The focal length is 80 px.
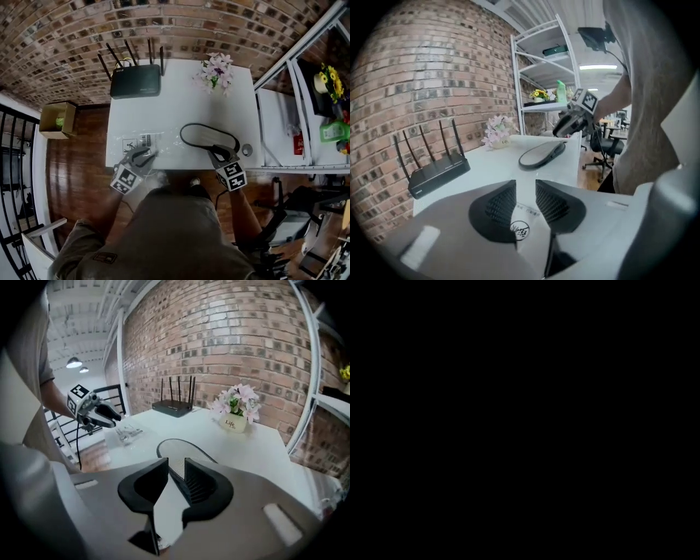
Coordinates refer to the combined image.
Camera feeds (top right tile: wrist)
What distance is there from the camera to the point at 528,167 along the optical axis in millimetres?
262

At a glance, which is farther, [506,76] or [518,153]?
[506,76]

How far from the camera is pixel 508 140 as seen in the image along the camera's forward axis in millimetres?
534

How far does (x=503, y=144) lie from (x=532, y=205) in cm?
39.7

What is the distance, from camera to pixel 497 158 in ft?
1.230

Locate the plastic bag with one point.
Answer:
(523,221)

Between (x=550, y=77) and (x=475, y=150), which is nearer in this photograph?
(x=475, y=150)

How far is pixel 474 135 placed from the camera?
20.83 inches

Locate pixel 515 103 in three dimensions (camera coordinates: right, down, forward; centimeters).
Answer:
(-10.3, -39.1, 86.0)

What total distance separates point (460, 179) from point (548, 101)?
0.851 metres

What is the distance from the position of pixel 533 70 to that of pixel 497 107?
1.926ft

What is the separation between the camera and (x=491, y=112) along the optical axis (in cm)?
62.8

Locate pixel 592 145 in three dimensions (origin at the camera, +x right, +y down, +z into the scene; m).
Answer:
(1.042, 0.110, 1.060)

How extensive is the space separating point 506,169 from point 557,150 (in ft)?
0.744

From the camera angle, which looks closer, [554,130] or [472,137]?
[554,130]

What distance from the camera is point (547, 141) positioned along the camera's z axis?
0.553 metres

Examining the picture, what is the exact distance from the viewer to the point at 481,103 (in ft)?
1.793

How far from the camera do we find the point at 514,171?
27.6 centimetres
